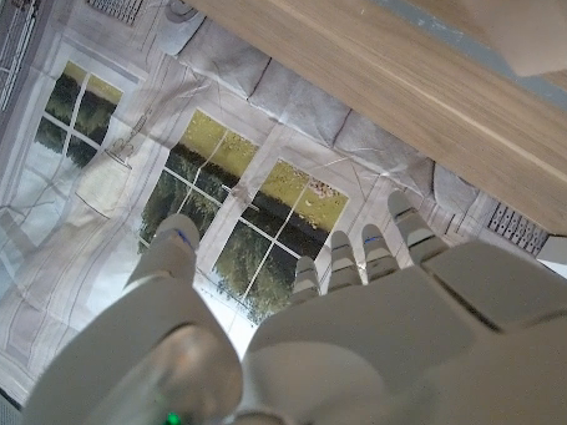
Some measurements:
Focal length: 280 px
The picture puts pixel (119, 272) at a depth of 544 millimeters.
Relative to the camera, pixel (293, 182) sits at a depth of 498 millimeters.
The distance from the camera to pixel (263, 158) comes out to 523 millimeters.
